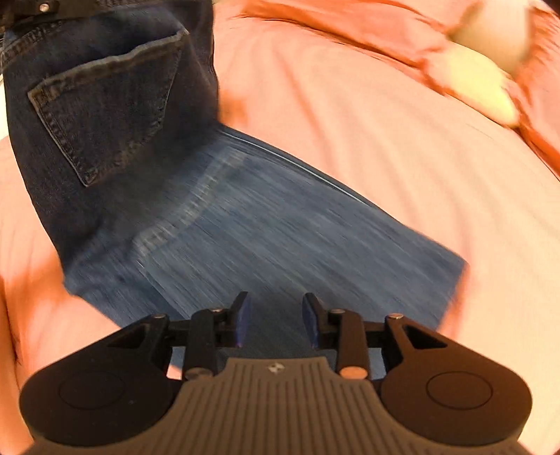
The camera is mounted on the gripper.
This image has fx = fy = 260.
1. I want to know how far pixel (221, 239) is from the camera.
I'd say 0.265 m.
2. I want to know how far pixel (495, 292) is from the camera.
I'd say 0.215 m.
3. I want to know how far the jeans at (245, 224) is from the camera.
I'd say 0.272 m.
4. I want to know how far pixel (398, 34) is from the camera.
I'd say 0.392 m.
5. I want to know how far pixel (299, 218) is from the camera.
I'd say 0.268 m.
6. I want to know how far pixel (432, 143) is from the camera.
I'd say 0.322 m.
